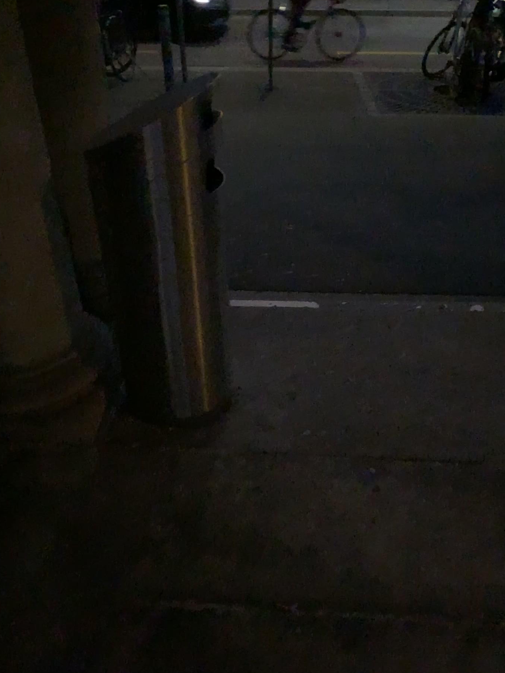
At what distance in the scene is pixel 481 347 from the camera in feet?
7.59

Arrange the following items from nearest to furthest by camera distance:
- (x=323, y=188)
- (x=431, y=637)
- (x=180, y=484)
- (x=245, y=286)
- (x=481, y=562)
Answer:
(x=431, y=637) → (x=481, y=562) → (x=180, y=484) → (x=245, y=286) → (x=323, y=188)

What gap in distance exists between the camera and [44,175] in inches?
64.4

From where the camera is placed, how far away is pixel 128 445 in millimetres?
1911

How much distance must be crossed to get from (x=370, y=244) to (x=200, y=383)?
74.7 inches

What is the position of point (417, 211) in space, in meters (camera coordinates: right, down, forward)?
(1.08, -0.82, 3.87)

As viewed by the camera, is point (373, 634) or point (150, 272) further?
point (150, 272)

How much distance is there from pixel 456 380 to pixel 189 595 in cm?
122

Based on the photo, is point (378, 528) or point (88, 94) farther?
point (88, 94)

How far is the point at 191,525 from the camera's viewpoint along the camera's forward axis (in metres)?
1.65

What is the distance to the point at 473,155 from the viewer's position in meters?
4.86

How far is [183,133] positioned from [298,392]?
3.30ft

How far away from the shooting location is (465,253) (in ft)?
11.0

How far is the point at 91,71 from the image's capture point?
6.81 ft

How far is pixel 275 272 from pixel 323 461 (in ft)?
5.00

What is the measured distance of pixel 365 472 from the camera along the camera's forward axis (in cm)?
180

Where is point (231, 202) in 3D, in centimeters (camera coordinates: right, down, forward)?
(-14, -90, 395)

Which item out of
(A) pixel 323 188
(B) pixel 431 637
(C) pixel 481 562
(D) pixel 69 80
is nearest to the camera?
(B) pixel 431 637

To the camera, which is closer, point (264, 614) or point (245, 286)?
point (264, 614)

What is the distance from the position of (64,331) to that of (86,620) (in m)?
0.87

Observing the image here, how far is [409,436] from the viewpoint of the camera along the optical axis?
192cm

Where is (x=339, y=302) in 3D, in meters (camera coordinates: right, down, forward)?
(0.39, -0.15, 2.62)

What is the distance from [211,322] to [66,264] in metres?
0.50
